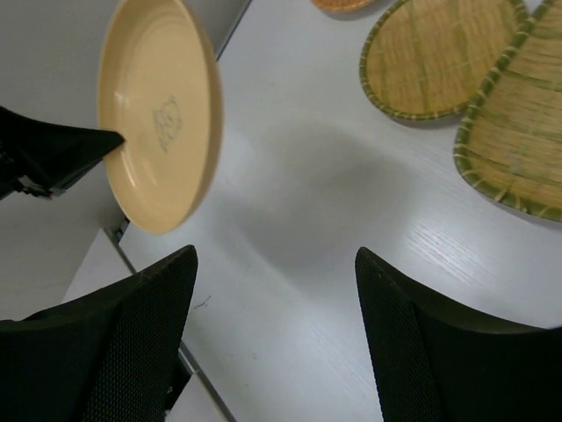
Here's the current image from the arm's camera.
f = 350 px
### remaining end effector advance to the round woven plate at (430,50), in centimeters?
Roughly 31.6 cm.

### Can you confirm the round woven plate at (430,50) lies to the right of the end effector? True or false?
True

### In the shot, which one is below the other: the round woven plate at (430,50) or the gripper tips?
The gripper tips.

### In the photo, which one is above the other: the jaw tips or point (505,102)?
Point (505,102).

